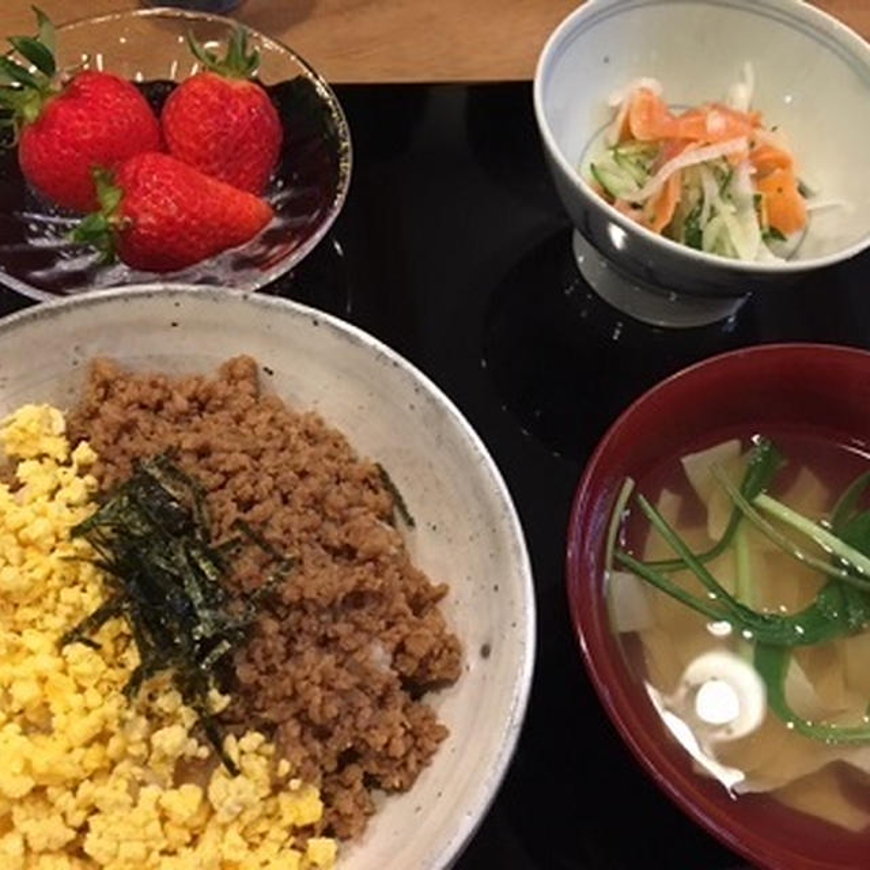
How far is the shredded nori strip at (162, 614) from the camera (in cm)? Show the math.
Opposite edges: (143, 460), (236, 771)
Actual size ≈ 6.6 cm
Apparent size = √((236 - 143)² + (771 - 460)²) = 325 px
Focal length ≈ 1050 px
Distance = focal length · actual size / apparent size = 1050 · 6.6 / 325 = 21.3 cm
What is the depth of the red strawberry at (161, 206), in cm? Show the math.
Opposite edges: (95, 170), (250, 241)
Actual size ≈ 4.3 cm
Apparent size = √((250 - 95)² + (241 - 170)²) = 170 px
Distance = focal length · actual size / apparent size = 1050 · 4.3 / 170 = 26.6 cm
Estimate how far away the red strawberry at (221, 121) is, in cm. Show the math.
Opposite edges: (238, 28), (239, 189)
Actual size ≈ 4.3 cm
Apparent size = √((239 - 238)² + (189 - 28)²) = 161 px
Distance = focal length · actual size / apparent size = 1050 · 4.3 / 161 = 28.0 cm
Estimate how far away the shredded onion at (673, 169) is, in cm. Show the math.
Opposite edges: (623, 199), (746, 139)
Actual size ≈ 3.7 cm
Apparent size = √((746 - 623)² + (199 - 139)²) = 137 px
Distance = focal length · actual size / apparent size = 1050 · 3.7 / 137 = 28.4 cm
